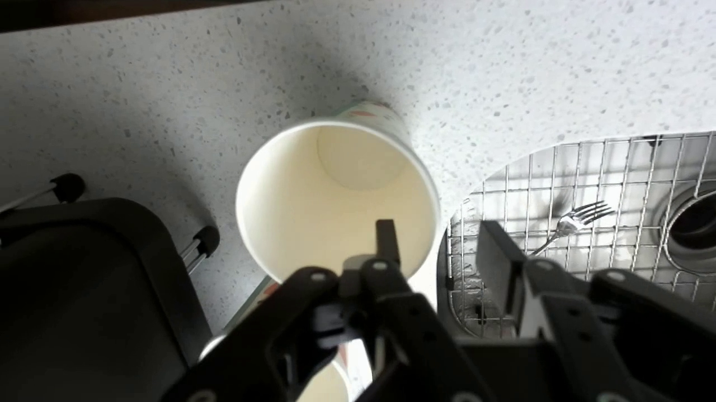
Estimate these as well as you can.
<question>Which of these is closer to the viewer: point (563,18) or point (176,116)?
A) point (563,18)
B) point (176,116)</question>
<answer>A</answer>
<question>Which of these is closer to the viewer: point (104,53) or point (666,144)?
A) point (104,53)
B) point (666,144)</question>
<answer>A</answer>
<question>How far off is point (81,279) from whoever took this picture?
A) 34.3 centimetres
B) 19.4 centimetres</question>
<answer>B</answer>
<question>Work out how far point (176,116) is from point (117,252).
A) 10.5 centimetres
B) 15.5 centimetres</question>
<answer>A</answer>
